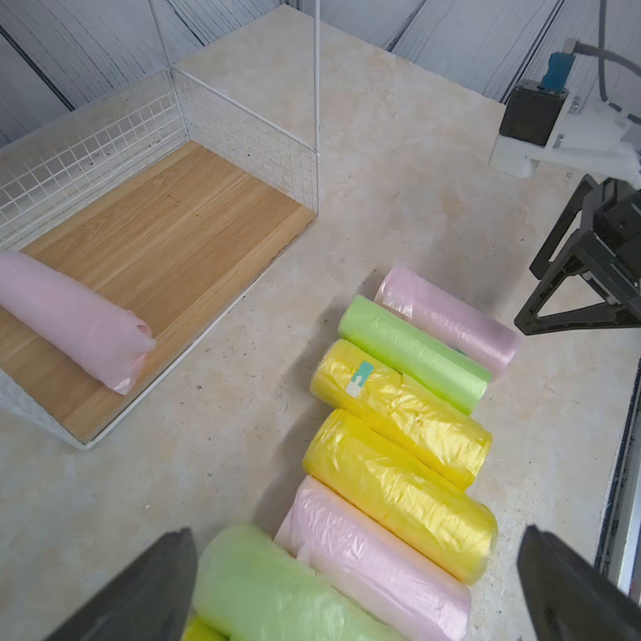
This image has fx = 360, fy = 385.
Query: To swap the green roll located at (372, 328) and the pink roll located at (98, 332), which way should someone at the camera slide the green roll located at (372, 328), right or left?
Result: left
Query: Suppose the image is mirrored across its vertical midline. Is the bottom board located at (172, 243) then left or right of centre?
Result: right
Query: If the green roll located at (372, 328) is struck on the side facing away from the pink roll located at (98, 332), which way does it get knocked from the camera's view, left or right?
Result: left
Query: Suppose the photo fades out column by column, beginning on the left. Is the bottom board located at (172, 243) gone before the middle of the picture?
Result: yes
